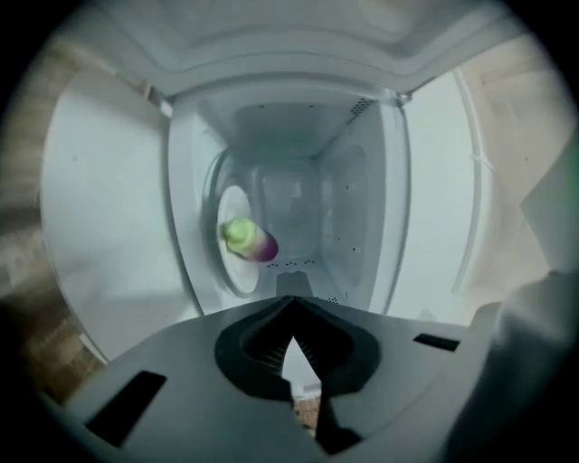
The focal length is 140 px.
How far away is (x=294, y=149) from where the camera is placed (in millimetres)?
258

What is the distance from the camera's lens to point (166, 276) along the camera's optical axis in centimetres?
10.3

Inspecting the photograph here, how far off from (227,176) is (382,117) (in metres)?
0.193

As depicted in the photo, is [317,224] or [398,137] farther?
[317,224]

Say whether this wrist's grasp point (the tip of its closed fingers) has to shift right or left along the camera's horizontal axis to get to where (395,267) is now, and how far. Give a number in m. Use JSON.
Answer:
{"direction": "right", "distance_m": 0.107}

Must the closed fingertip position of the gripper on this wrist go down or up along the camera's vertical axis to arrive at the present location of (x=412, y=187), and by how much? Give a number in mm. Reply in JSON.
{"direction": "up", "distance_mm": 95}

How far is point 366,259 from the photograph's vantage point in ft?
0.492

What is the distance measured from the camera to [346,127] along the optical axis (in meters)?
0.149

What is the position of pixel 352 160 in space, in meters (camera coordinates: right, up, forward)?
(0.084, 0.095, 0.165)

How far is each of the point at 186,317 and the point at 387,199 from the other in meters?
0.243

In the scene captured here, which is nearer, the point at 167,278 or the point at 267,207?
the point at 167,278

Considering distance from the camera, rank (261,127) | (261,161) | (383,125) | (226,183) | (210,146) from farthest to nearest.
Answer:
(261,161) → (226,183) → (261,127) → (210,146) → (383,125)

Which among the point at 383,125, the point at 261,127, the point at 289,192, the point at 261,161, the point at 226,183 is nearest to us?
the point at 383,125

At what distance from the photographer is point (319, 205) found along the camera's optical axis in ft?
1.127

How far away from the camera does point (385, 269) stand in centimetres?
12.8

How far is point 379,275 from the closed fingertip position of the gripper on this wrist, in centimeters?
9.1

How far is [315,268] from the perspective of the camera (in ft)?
1.147

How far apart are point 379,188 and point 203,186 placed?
6.87 inches

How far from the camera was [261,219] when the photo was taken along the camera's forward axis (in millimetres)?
340

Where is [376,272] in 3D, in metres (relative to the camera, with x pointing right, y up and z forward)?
(0.092, -0.046, 0.130)

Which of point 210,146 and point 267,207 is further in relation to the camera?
point 267,207

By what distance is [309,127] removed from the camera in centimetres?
16.1

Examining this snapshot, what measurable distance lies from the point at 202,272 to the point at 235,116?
6.54 inches

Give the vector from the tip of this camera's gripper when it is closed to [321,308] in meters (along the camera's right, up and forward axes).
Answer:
(0.012, 0.002, -0.030)

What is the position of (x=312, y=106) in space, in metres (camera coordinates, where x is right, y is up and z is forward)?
(0.021, 0.121, 0.105)

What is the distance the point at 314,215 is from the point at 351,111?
0.861ft

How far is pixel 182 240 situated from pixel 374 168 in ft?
0.666
